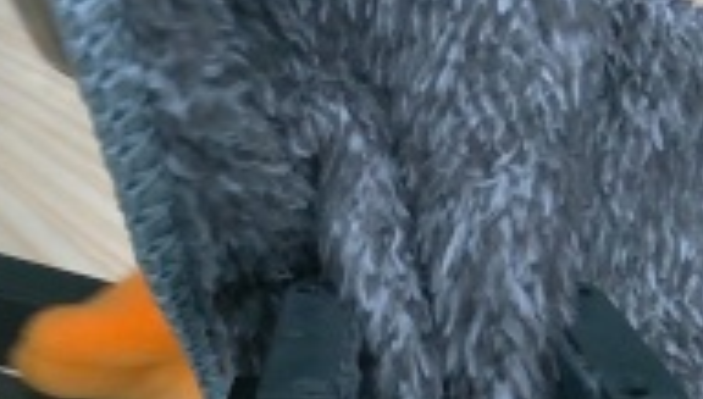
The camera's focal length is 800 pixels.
(1) Estimate the camera's range to the surface at (631, 221). Use centimeters. Use a full sentence.
Solution: From where the picture was taken, the surface at (631, 221) is about 11.1 cm away.
(2) Please give distance of the surface at (448, 78) from the surface at (587, 258). Use centimeters. Use a full sentence.
Solution: The distance separating the surface at (448, 78) and the surface at (587, 258) is roughly 3.1 cm.
(3) Is the camera more than 7 cm away from the surface at (587, 258)?
Solution: yes
(4) The surface at (188, 118) to the surface at (397, 334), how far in centimeters? Use a full sentence.
Solution: The 3D distance between the surface at (188, 118) and the surface at (397, 334) comes to 3.2 cm.
(5) how far is it the surface at (580, 162) to the surface at (426, 236)
Use centimeters. Use a full sentence.
Solution: The actual distance between the surface at (580, 162) and the surface at (426, 236) is close to 2.1 cm.
(6) What is the distance between the camera and the surface at (397, 334) in centimeters? Use a full sentence.
Solution: The surface at (397, 334) lies at roughly 8.5 cm from the camera.
(7) Report the depth value at the surface at (448, 78). Use centimeters. Tell me briefly.
Solution: The surface at (448, 78) is at a depth of 9.2 cm.
